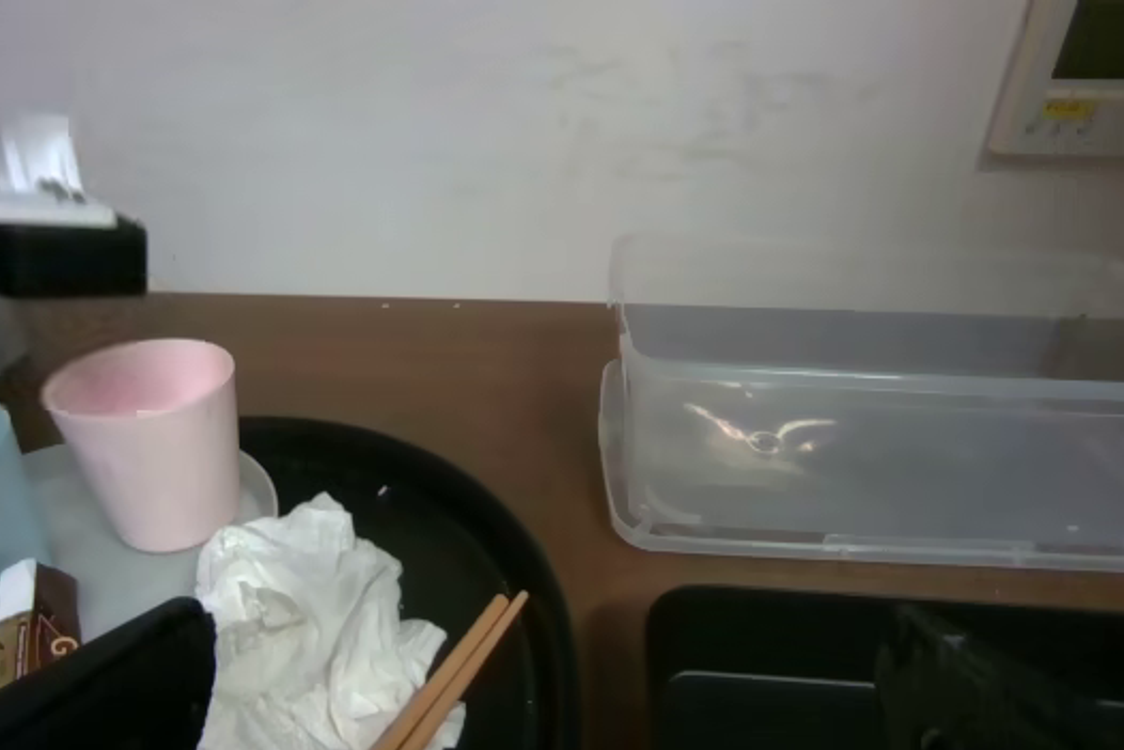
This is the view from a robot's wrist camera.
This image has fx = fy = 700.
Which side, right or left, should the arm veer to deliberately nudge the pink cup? left
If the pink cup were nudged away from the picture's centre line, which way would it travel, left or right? left
